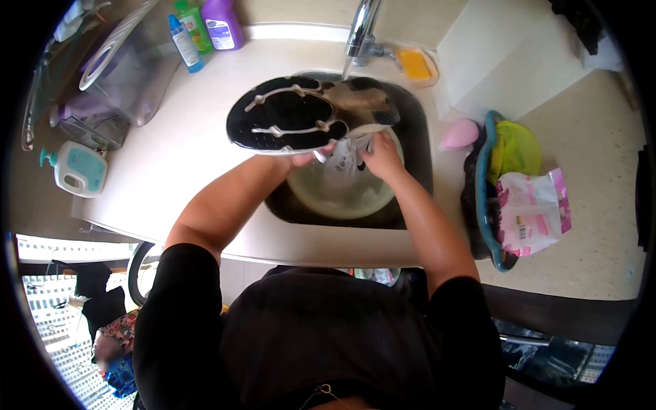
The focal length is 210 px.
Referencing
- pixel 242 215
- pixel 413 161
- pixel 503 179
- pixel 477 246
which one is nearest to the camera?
pixel 242 215

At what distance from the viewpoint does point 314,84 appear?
25.5 cm

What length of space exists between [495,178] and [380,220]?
346mm

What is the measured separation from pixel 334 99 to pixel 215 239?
255mm

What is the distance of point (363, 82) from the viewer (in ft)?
1.01

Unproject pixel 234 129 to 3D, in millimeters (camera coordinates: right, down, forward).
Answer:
(-116, -81, 223)

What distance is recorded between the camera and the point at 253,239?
1.236 feet

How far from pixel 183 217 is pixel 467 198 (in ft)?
1.81

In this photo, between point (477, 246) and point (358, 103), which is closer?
point (358, 103)

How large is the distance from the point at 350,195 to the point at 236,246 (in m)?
0.31

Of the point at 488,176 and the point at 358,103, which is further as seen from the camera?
the point at 488,176

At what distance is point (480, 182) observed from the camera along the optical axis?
34.6 cm

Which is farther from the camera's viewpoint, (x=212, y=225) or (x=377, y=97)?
(x=377, y=97)

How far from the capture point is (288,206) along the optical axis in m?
0.55

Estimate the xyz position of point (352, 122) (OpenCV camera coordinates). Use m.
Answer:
(0.028, -0.100, 0.266)

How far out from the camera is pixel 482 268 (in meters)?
0.49

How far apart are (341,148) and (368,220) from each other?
0.725 feet

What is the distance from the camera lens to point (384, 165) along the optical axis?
383 mm

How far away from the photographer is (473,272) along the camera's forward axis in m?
0.26

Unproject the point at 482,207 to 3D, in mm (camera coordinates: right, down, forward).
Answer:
(299, 19, 337)

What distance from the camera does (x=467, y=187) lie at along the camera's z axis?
42.3 cm

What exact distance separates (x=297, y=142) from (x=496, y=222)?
438 mm

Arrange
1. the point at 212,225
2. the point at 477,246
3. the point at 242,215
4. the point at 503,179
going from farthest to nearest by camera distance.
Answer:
the point at 477,246
the point at 503,179
the point at 242,215
the point at 212,225
